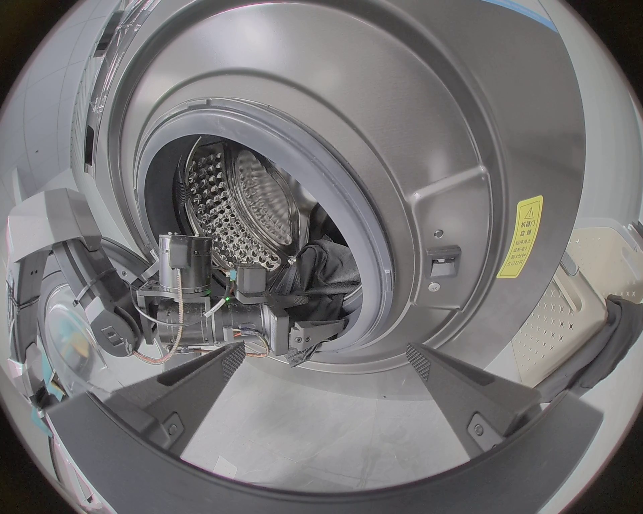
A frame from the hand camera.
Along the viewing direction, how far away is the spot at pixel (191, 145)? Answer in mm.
About 148 millimeters.

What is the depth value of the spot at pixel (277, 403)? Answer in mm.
Looks like 415 millimeters.

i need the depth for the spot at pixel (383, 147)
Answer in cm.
The depth is 7.0 centimeters.

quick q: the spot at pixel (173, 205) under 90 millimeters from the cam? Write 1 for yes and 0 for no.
0

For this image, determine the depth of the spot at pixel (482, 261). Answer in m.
0.083 meters or so.

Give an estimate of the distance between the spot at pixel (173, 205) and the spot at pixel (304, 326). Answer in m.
About 0.246 meters apart.

